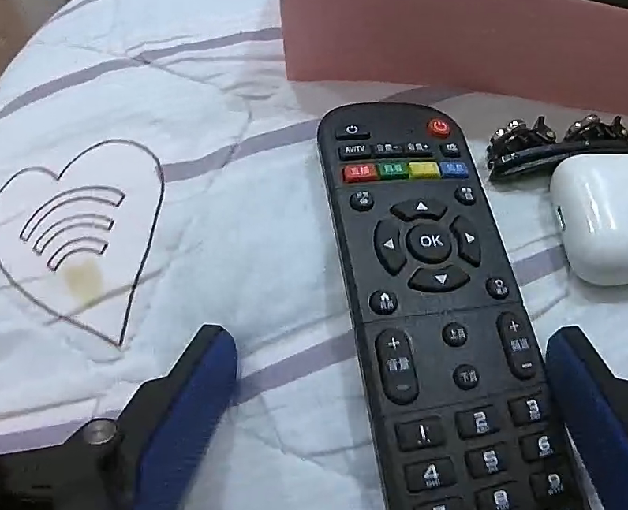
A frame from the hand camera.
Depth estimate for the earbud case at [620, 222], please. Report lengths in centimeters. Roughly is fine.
about 11 cm

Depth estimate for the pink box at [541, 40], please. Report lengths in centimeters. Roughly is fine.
about 13 cm

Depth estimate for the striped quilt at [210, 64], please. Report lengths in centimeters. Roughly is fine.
about 17 cm

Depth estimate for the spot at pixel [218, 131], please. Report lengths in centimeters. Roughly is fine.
about 15 cm

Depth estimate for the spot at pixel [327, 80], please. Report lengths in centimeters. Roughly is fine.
about 16 cm

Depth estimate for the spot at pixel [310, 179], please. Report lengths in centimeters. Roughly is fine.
about 14 cm

